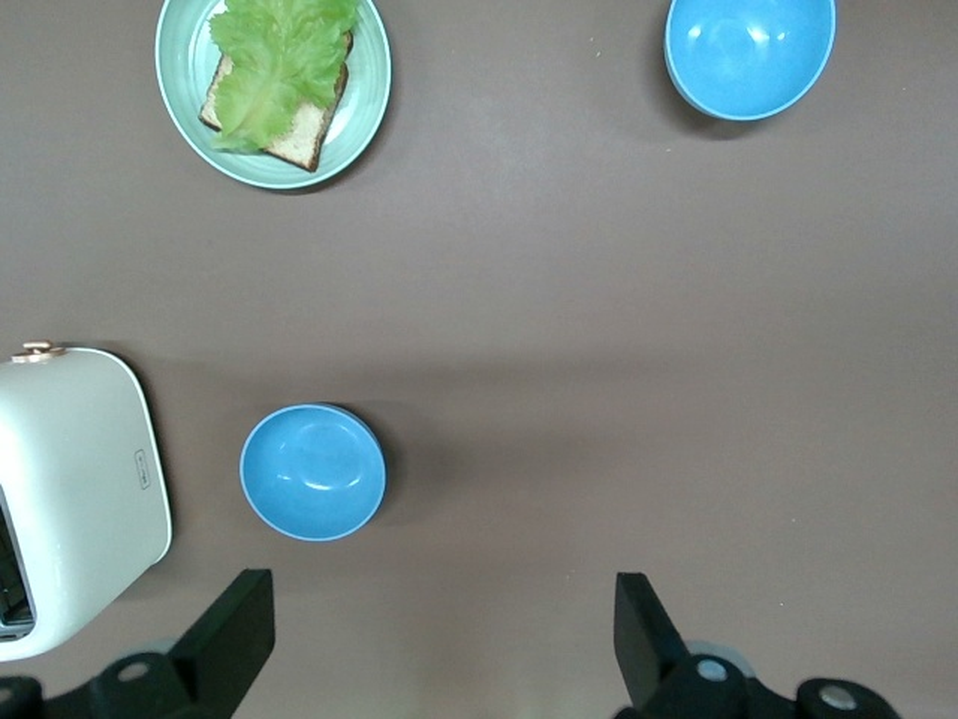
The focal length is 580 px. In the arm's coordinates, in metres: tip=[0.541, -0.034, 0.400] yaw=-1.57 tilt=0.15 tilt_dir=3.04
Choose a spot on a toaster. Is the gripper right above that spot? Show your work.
Toaster: at (84, 517)
Spot straight below the gripper: (478, 331)
Gap right in the image ≈ -0.323 m
Gap up in the image ≈ -0.124 m
Image right, in the arm's axes = (cos(yaw), sin(yaw)) = (cos(-1.57), sin(-1.57)) = (0.001, -1.000)
Image up, in the arm's axes = (-sin(yaw), cos(yaw)) = (1.000, 0.001)
Move = gap right × image right + gap up × image up = -0.323 × (0.001, -1.000) + (-0.124) × (1.000, 0.001) = (-0.124, 0.323) m
Goal = tip + move = (0.541, -0.034) + (-0.124, 0.323) = (0.417, 0.289) m
Length of the move = √((-0.124)² + 0.323²) = 0.346 m
Lined up (within 0.02 m)? 0.346 ≥ 0.02, so no
